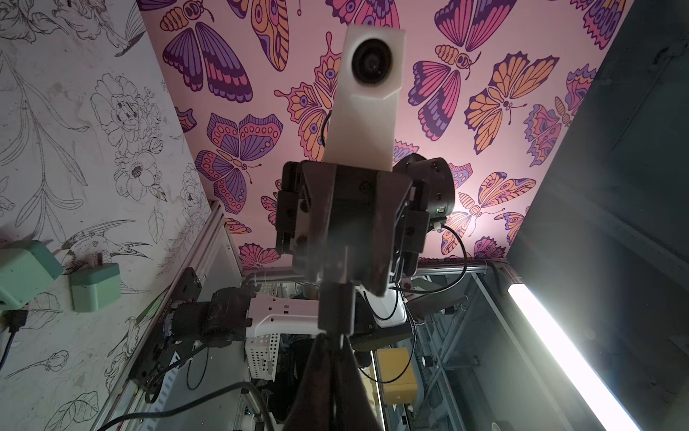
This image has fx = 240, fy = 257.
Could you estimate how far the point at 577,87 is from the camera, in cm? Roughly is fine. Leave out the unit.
55

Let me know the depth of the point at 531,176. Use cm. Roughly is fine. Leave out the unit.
68

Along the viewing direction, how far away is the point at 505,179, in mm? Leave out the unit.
677

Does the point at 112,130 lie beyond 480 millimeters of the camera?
Nope.

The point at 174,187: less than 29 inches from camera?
Yep.

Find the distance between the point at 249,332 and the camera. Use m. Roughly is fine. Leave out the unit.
0.41

